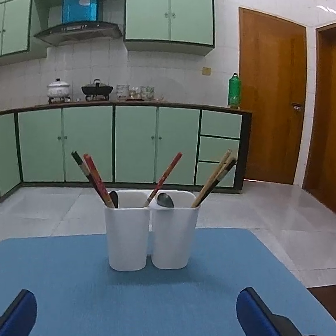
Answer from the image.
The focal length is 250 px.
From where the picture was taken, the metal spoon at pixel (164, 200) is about 37.7 cm away.
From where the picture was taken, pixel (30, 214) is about 164.4 cm away.
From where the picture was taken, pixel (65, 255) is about 41.8 cm away.
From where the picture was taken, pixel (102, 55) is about 247.5 cm away.
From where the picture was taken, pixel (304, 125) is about 276.6 cm away.
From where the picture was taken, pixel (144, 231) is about 38.3 cm away.
